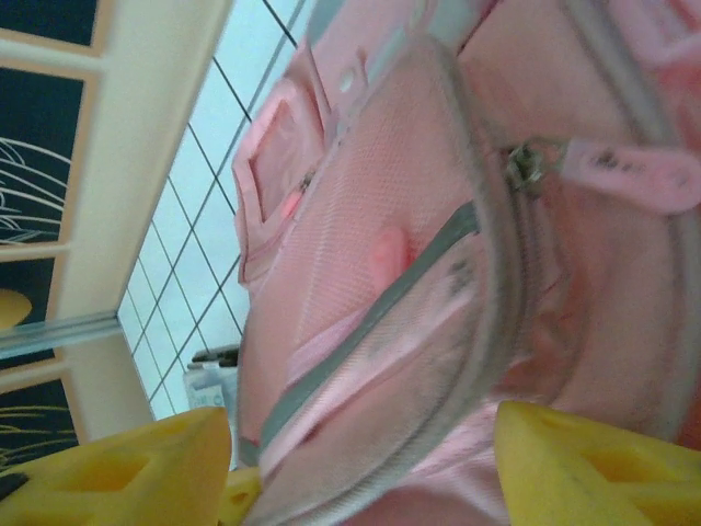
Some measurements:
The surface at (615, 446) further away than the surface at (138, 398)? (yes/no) no
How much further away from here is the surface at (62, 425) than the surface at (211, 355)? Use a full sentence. The depth of the surface at (62, 425) exceeds that of the surface at (211, 355) by 19.9 centimetres.
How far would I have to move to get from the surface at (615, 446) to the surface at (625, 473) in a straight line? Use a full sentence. The surface at (615, 446) and the surface at (625, 473) sit about 0.5 centimetres from each other.
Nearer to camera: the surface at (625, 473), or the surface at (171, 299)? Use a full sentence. Comparing how far the surface at (625, 473) and the surface at (171, 299) are from the camera, the nearer is the surface at (625, 473).
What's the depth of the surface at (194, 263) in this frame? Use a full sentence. The distance from the camera to the surface at (194, 263) is 60.8 centimetres.
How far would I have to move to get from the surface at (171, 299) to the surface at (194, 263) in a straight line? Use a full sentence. From the surface at (171, 299) to the surface at (194, 263) it is 11.0 centimetres.
